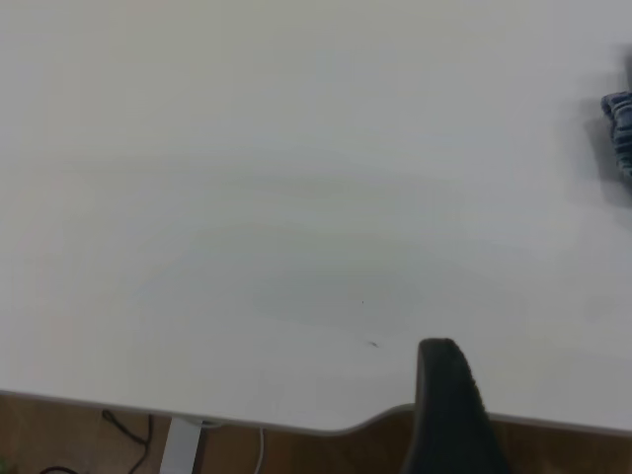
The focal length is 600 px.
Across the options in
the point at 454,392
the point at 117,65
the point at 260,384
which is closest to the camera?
the point at 454,392

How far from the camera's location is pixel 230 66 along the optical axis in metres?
0.563

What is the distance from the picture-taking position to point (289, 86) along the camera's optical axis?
54.6cm

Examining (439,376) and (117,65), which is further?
(117,65)

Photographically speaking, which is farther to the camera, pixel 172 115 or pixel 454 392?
pixel 172 115

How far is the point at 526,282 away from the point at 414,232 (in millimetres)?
89

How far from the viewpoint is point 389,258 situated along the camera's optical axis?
0.454 metres

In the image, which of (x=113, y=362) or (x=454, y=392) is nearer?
(x=454, y=392)

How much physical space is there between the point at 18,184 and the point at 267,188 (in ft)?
0.681

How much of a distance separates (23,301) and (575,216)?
419mm

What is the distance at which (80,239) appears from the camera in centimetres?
47.5

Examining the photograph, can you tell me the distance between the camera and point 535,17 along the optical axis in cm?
57.0

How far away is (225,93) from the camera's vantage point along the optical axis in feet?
1.788

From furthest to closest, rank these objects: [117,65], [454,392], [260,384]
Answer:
[117,65]
[260,384]
[454,392]

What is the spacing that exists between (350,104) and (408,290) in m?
0.184

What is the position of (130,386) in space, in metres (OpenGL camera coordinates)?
(-0.132, -0.098, -0.419)

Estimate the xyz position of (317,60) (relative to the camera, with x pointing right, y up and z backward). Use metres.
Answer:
(-0.005, 0.169, -0.560)

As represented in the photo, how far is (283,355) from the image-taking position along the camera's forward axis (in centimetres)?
42.4

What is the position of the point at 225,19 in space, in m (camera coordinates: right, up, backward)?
(-0.095, 0.220, -0.596)

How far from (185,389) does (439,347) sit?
1.078 feet

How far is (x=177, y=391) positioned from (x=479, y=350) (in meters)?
0.210

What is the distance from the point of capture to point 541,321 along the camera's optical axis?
43.0cm

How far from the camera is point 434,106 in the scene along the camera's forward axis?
0.523m
